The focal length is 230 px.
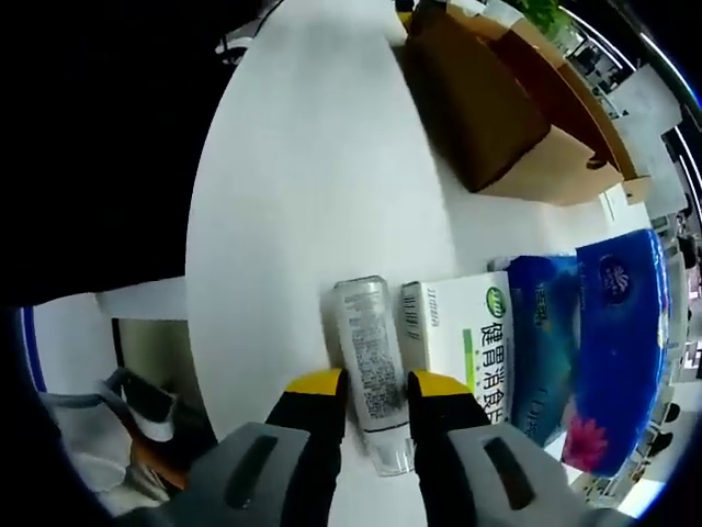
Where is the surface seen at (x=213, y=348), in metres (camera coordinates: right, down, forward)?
(-0.102, 0.053, 0.121)

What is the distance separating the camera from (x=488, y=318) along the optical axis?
0.392 ft

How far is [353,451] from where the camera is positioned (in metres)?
0.121

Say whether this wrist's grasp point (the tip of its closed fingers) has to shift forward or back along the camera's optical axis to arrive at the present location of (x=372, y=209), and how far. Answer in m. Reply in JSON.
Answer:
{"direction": "forward", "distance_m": 0.023}

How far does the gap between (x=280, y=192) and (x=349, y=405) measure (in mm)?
147

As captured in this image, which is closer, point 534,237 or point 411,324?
point 411,324

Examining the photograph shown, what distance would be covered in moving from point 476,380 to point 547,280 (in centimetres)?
7.3

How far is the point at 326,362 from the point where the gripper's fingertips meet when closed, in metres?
0.036

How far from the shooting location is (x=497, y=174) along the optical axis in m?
0.132

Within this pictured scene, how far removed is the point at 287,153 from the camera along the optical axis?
15.1 cm

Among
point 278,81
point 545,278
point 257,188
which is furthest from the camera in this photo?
point 278,81

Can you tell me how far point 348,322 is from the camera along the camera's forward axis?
11.2cm

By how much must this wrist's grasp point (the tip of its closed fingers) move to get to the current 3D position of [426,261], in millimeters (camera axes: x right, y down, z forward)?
(27, -60, 22)

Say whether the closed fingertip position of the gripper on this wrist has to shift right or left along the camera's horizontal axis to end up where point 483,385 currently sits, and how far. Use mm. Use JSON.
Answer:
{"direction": "right", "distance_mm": 58}

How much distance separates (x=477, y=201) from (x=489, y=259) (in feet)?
0.157

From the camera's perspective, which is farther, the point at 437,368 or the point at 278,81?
the point at 278,81

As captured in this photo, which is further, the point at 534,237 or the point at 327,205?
the point at 534,237

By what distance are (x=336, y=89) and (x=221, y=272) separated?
7.43 inches

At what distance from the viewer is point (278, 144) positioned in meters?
0.151

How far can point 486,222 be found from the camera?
6.41 inches

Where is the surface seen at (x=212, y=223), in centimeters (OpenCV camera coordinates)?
(-11.0, -3.2, 13.5)

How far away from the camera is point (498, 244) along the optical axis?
6.34 inches

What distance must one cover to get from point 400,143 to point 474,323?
14.3cm

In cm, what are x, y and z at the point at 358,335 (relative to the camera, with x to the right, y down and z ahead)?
(-0.5, 3.3, 11.1)

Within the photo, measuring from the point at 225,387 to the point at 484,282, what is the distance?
0.582 ft

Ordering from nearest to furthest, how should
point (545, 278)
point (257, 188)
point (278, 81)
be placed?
point (545, 278)
point (257, 188)
point (278, 81)

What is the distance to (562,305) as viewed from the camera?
0.321ft
